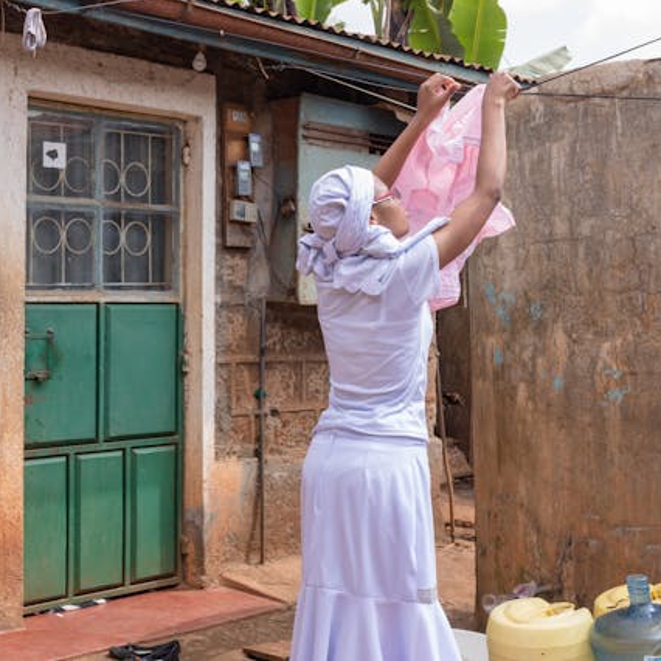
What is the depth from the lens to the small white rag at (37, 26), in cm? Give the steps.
Opposite edges: (31, 7), (40, 48)
Actual size across the view ≈ 20.1 cm
Size in pixels = √((40 - 31)² + (48 - 7)²) = 42 px
Focal length ≈ 1180 px
Distance from the camera = focal length × actual size / size in pixels = 1180 × 20.1 / 42 = 564.7 cm
